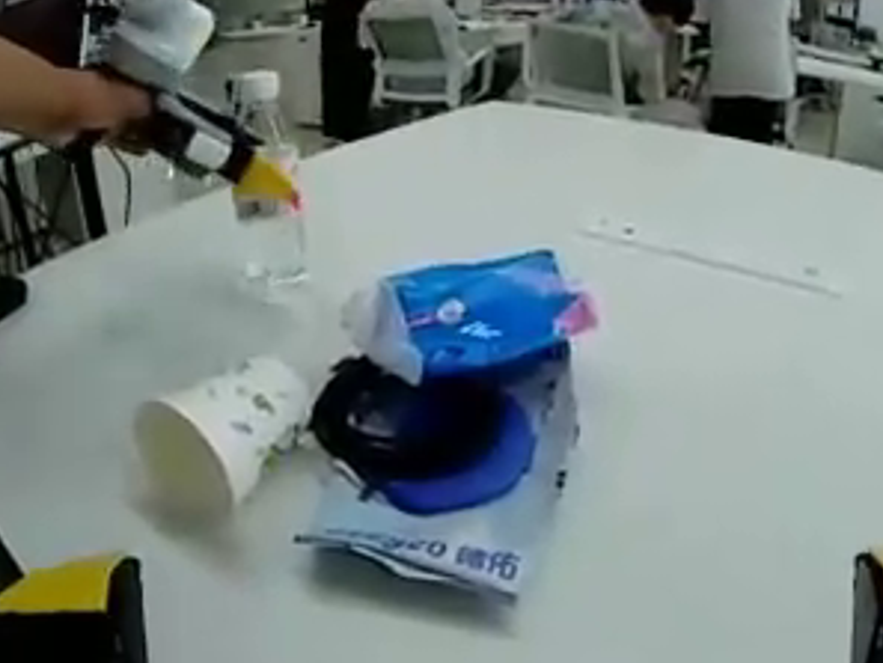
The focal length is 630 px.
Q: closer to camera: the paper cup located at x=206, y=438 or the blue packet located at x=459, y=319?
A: the paper cup
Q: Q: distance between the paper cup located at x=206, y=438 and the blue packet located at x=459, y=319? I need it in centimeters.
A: approximately 15.5 cm
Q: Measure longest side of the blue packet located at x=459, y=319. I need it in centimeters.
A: approximately 14.6 cm
